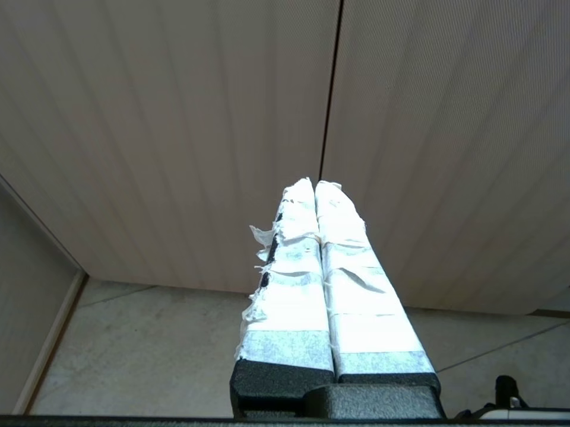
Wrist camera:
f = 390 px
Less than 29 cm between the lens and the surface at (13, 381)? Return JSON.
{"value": false}
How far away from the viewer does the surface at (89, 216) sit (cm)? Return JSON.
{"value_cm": 57.9}
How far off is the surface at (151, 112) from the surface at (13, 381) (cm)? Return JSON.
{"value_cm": 54.9}
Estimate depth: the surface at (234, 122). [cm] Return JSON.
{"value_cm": 40.4}
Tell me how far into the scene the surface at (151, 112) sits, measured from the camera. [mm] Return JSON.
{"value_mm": 404}
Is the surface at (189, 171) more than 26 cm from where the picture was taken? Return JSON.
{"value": true}
